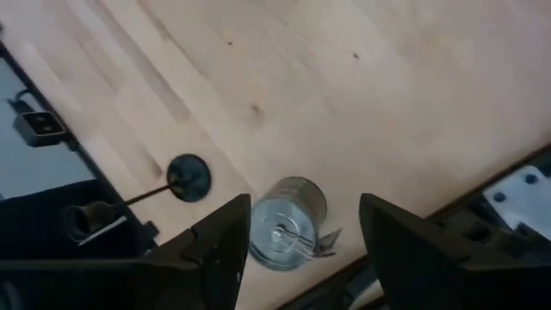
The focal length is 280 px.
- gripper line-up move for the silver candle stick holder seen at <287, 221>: left by 0 cm / down by 10 cm
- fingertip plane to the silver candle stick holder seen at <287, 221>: 14 cm
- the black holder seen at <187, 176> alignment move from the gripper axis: left by 14 cm / down by 11 cm
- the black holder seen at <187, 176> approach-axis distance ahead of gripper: 26 cm
